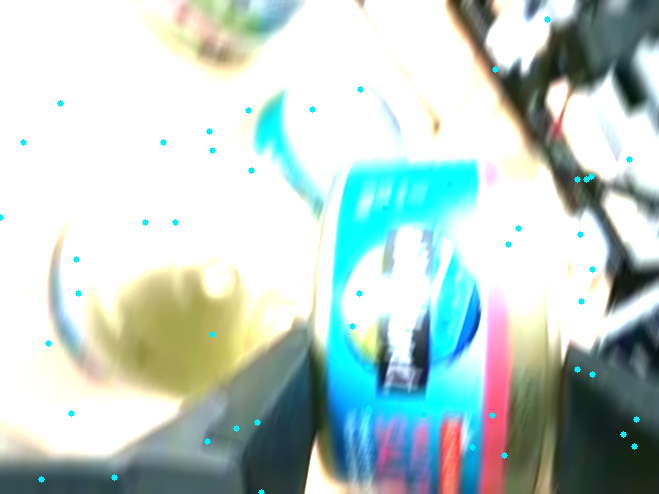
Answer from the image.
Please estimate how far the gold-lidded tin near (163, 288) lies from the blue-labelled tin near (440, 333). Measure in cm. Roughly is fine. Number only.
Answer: 10
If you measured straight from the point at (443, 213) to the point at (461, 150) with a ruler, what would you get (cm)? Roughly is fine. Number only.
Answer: 56
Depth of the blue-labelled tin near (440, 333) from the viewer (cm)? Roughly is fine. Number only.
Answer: 9
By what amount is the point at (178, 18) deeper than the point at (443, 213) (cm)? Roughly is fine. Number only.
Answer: 15
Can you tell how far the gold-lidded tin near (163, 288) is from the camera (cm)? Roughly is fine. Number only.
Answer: 16
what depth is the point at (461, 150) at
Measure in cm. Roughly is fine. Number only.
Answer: 63
